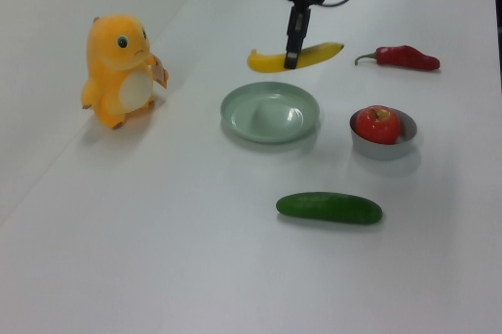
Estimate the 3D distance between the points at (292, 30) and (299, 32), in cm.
1.2
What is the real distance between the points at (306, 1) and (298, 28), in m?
0.05
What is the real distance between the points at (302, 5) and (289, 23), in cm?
4.8
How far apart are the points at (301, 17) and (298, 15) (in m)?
0.006
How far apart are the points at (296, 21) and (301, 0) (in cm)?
3.7
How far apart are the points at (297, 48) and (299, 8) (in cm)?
7.1
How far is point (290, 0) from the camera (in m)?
1.02
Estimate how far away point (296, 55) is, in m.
1.07
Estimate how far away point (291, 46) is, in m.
1.04
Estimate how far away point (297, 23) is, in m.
1.01
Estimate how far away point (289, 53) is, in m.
1.07
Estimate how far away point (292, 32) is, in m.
1.01
